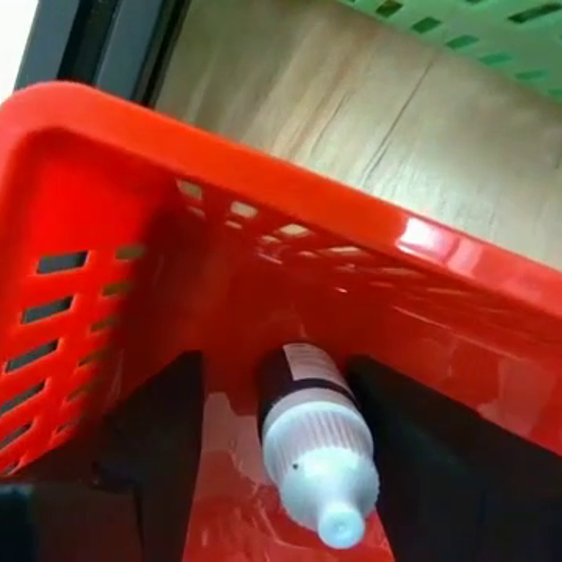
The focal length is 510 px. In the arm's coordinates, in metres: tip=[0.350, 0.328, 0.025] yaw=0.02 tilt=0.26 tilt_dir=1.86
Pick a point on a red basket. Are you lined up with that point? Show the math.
Red basket: at (103, 174)
Spot straight below the gripper: (277, 374)
Gap right in the image ≈ -0.023 m
Gap up in the image ≈ 0.038 m
Image right, in the arm's axes = (cos(yaw), sin(yaw)) = (cos(0.02), sin(0.02)) = (1.000, 0.020)
Image up, in the arm's axes = (-sin(yaw), cos(yaw)) = (-0.020, 1.000)
Move = gap right · image right + gap up · image up = -0.023 · (1.000, 0.020) + 0.038 · (-0.020, 1.000) = (-0.024, 0.038) m
Goal = tip + move = (0.350, 0.328) + (-0.024, 0.038) = (0.326, 0.366) m
Length of the move = √((-0.024)² + 0.038²) = 0.045 m
Lined up (within 0.02 m)? 0.045 ≥ 0.02, so no
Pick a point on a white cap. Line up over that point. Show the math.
White cap: at (316, 445)
Spot straight below the gripper: (277, 374)
Gap right in the image ≈ 0.005 m
Gap up in the image ≈ 0.000 m
Image right, in the arm's axes = (cos(yaw), sin(yaw)) = (cos(0.02), sin(0.02)) = (1.000, 0.020)
Image up, in the arm's axes = (-sin(yaw), cos(yaw)) = (-0.020, 1.000)
Move = gap right · image right + gap up · image up = 0.005 · (1.000, 0.020) + 0.000 · (-0.020, 1.000) = (0.005, 0.000) m
Goal = tip + move = (0.350, 0.328) + (0.005, 0.000) = (0.355, 0.328) m
Length of the move = √(0.005² + 0.000²) = 0.005 m
Lined up already (within 0.02 m)? 0.005 < 0.02, so yes
